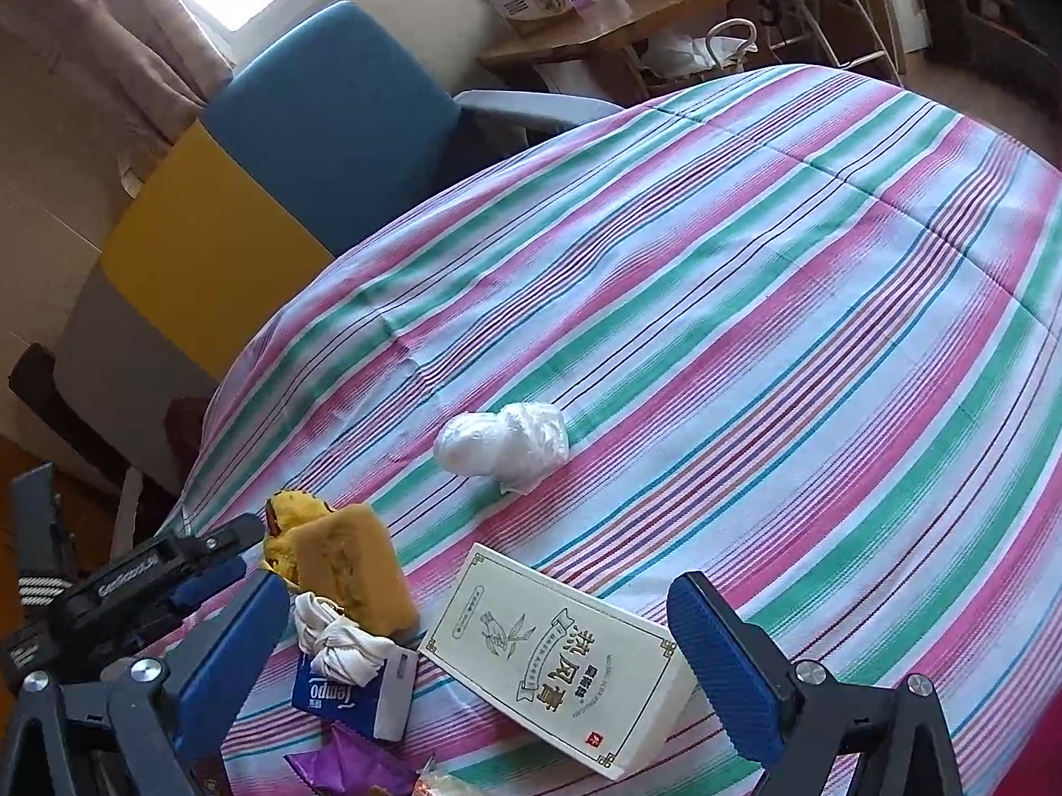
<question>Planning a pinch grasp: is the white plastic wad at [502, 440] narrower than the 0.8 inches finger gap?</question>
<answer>no</answer>
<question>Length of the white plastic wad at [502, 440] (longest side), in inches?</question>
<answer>2.7 inches</answer>
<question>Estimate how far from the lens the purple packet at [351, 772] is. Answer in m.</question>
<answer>0.167 meters</answer>
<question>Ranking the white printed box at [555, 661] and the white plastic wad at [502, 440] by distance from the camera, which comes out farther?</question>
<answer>the white plastic wad</answer>
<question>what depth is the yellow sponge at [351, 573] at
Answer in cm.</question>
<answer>21.8 centimeters</answer>
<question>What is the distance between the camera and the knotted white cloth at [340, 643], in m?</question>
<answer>0.192 meters</answer>
